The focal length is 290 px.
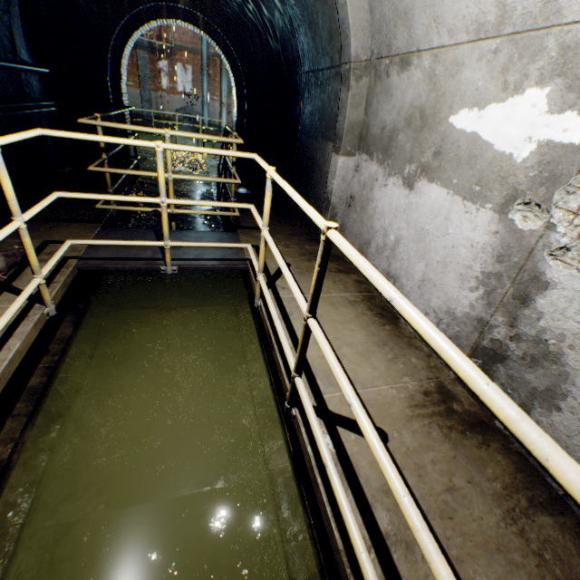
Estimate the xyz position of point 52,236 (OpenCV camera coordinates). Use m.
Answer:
(-2.80, -0.62, 3.42)

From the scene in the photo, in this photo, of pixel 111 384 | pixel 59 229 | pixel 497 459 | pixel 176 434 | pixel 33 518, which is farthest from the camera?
pixel 59 229

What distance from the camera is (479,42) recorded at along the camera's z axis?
6.44 feet

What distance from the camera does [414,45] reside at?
2.52 metres

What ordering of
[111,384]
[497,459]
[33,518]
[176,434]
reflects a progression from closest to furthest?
[497,459] < [33,518] < [176,434] < [111,384]

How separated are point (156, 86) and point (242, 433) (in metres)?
24.2

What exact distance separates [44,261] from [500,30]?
13.8ft

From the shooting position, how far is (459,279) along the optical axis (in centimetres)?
231

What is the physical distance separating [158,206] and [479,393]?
27.7 ft

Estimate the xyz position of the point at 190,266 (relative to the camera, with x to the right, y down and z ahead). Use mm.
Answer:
(-1156, -269, 3379)

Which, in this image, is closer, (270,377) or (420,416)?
(420,416)

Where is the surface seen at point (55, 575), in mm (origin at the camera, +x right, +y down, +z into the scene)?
(-1462, 1784, 1810)

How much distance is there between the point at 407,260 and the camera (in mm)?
2873

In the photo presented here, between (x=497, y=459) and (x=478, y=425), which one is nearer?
(x=497, y=459)

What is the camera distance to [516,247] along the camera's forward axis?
188 cm

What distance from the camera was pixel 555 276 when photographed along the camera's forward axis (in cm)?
168

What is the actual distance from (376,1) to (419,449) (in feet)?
12.8

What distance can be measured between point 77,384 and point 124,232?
6.47ft

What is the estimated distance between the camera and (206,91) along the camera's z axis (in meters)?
20.2

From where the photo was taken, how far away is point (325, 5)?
143 inches

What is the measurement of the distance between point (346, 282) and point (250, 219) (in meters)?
2.23

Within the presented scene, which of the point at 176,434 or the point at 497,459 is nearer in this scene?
the point at 497,459

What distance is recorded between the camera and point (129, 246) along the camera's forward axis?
3518mm
